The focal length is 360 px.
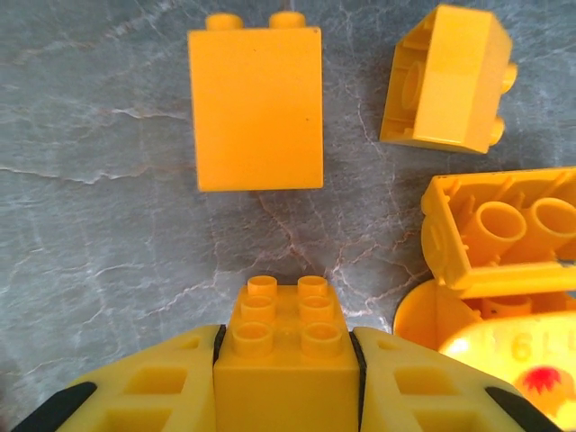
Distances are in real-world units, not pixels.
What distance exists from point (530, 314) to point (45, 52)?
167 mm

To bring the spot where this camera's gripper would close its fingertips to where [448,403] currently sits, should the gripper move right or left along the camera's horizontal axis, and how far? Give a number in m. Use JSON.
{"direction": "right", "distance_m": 0.026}

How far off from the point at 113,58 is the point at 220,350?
9.7 centimetres

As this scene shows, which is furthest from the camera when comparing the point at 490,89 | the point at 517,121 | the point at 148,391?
the point at 517,121

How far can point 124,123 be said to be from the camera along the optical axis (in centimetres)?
11.7

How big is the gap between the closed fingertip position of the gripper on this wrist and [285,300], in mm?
16

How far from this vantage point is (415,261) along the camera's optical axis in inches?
4.96

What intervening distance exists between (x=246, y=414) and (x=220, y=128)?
6.5 centimetres

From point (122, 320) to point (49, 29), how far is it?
0.329ft

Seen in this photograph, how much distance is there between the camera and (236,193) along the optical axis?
12.1 cm

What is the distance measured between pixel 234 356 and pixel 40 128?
101 mm

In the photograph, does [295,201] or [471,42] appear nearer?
[471,42]

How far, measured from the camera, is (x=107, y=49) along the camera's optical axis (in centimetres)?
11.2

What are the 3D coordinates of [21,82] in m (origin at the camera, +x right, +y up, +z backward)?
(-0.085, 0.044, -0.114)

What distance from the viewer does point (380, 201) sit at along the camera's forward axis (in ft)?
0.400

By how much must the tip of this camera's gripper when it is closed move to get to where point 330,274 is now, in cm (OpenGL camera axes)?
(1.6, 1.4, -3.3)

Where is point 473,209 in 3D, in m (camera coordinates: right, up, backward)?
(0.060, 0.002, -0.110)

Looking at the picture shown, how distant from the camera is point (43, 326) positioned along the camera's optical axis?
0.129 metres

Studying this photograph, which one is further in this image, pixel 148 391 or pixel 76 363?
pixel 76 363

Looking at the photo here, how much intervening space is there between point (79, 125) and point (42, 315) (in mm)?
71

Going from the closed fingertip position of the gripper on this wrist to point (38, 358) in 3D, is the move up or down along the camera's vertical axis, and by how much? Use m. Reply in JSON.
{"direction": "down", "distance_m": 0.019}

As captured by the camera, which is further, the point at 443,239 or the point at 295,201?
the point at 295,201

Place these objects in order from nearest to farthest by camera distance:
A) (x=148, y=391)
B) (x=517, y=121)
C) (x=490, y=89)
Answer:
(x=148, y=391) → (x=490, y=89) → (x=517, y=121)

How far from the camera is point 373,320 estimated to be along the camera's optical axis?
0.427 ft

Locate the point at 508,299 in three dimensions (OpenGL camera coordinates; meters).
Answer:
(0.065, -0.024, -0.101)

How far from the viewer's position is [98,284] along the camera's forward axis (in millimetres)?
127

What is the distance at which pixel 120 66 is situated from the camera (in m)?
0.113
